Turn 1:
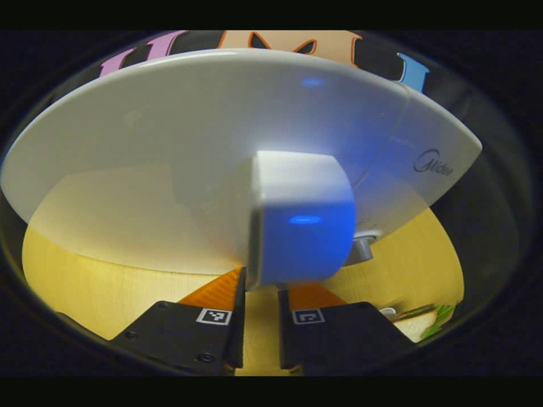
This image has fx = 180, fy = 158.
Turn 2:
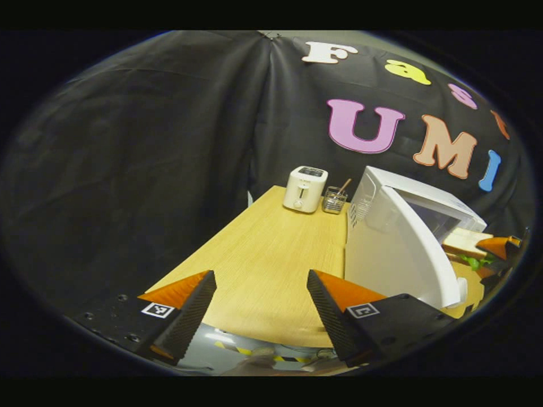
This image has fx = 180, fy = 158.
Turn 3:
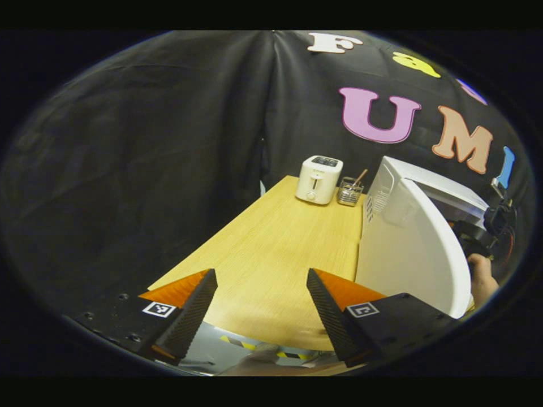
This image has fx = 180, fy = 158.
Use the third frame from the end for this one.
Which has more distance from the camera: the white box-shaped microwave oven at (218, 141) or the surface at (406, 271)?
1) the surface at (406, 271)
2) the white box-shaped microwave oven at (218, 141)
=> 1
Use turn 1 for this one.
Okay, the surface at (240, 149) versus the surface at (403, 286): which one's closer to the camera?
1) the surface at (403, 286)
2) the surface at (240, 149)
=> 2
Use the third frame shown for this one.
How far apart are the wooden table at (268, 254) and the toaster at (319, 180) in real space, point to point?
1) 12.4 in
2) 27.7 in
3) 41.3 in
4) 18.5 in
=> 1
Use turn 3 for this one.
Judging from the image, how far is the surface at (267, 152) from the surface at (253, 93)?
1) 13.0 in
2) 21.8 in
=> 1
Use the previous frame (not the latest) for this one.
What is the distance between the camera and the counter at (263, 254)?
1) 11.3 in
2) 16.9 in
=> 2
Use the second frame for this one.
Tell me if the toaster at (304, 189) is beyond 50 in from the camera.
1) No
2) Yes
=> 1
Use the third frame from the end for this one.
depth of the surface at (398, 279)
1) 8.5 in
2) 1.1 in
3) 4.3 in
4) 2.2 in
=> 1
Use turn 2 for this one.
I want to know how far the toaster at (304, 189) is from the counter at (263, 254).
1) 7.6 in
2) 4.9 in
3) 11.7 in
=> 3
